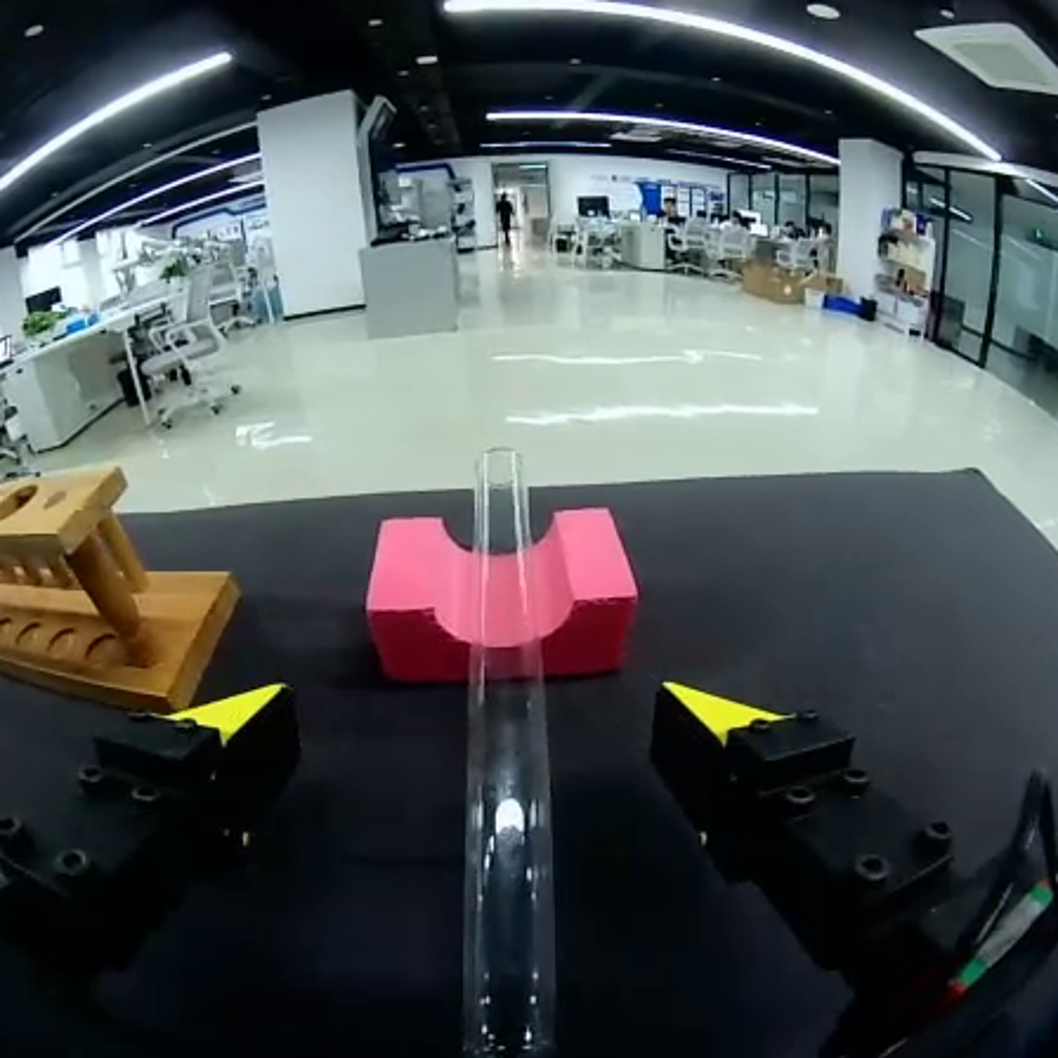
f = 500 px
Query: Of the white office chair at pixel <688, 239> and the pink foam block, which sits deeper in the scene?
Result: the white office chair
